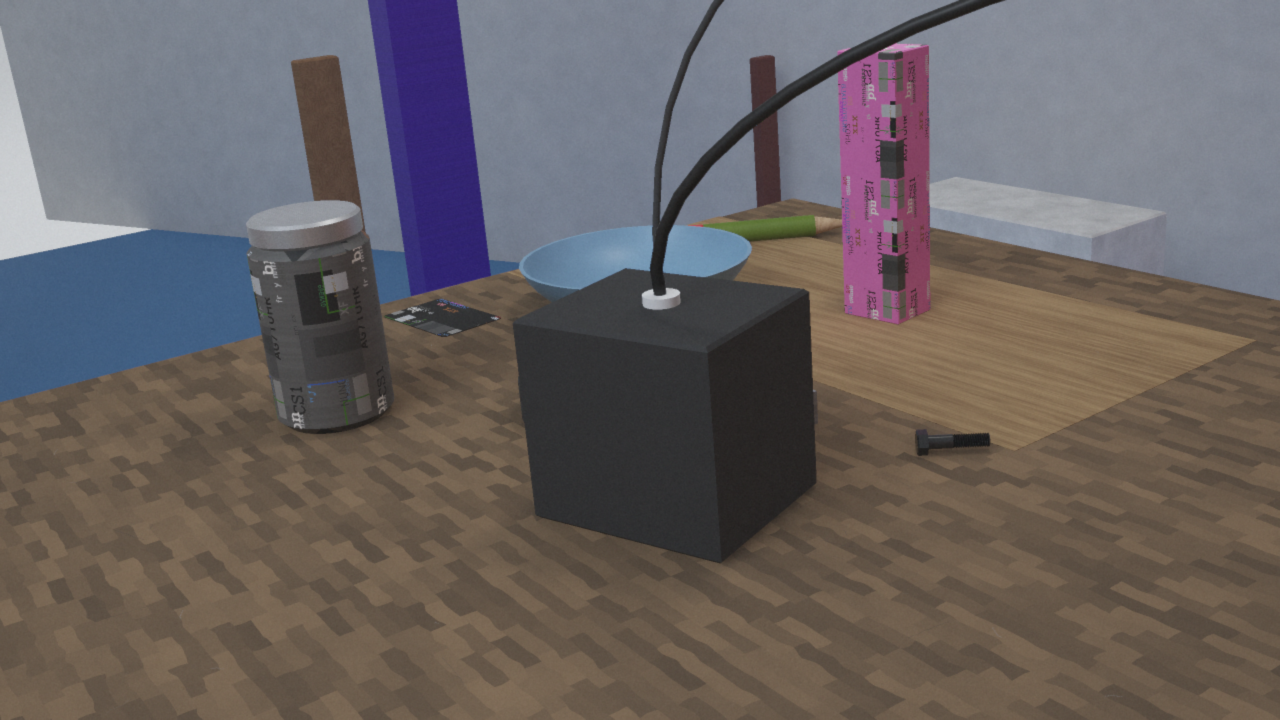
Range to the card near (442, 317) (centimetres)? 102.1
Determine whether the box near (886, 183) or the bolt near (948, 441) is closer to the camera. bolt
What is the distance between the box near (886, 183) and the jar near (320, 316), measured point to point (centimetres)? 38.4
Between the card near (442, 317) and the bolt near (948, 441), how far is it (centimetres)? 45.0
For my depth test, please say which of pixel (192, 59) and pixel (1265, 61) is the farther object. pixel (192, 59)
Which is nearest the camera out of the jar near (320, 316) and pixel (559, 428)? pixel (559, 428)
